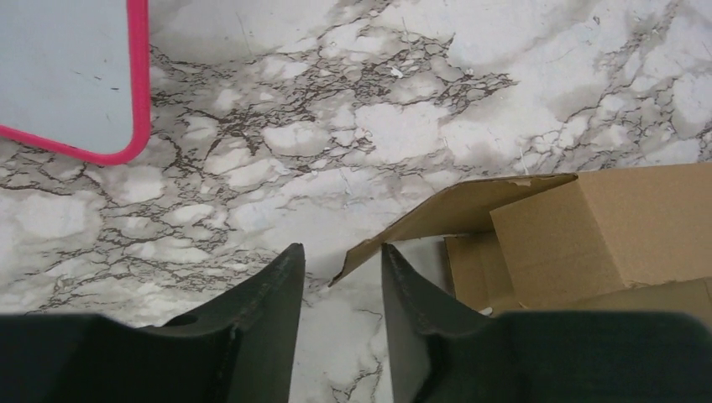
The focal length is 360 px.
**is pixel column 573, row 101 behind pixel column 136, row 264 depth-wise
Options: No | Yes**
Yes

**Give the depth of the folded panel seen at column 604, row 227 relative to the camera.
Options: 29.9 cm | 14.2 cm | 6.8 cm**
14.2 cm

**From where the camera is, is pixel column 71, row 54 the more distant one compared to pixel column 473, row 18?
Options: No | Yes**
No

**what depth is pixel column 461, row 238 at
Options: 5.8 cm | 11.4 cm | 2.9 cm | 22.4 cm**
22.4 cm

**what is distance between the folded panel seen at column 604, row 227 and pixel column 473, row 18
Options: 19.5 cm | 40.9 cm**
19.5 cm

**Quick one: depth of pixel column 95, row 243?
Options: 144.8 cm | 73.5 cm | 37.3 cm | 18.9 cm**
18.9 cm

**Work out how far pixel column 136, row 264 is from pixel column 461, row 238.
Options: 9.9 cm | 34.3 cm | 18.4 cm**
18.4 cm

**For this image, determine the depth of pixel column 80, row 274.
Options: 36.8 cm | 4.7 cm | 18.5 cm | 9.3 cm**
18.5 cm

